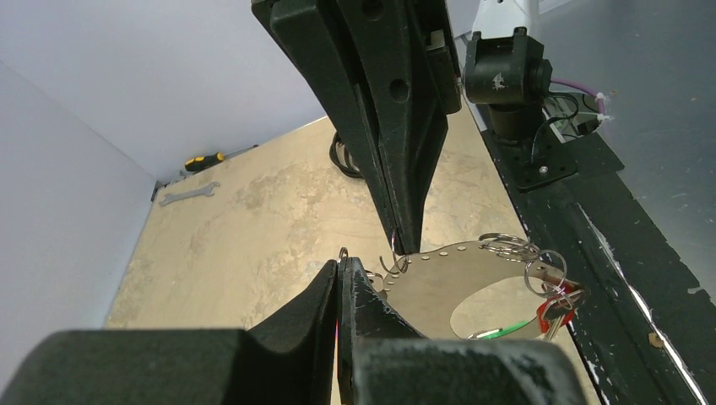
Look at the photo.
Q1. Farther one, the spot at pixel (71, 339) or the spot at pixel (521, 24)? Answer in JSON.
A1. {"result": "spot at pixel (521, 24)"}

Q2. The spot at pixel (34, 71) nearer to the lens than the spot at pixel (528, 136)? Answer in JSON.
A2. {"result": false}

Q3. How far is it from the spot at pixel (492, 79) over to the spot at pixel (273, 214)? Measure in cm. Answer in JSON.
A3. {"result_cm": 40.2}

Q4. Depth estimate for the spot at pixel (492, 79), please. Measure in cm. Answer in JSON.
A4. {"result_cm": 39.2}

